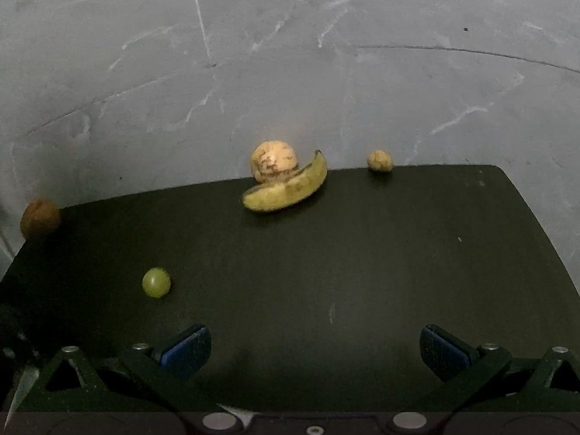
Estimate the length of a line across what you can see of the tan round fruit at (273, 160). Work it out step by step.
True size ≈ 5.4 cm
Endpoints: (250, 165), (296, 157)
Size in pixels = √((296 − 250)² + (165 − 157)²) = 47 px
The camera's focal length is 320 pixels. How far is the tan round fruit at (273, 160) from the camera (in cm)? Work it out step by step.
Depth = focal length × true size ÷ size in pixels = 320 × 5.4 ÷ 47 = 36.8 cm
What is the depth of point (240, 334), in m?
0.252
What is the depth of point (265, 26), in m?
0.279
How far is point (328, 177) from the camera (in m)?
0.396
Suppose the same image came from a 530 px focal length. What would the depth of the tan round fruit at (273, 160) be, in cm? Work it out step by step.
Depth = focal length × true size ÷ size in pixels = 530 × 5.4 ÷ 47 = 60.9 cm
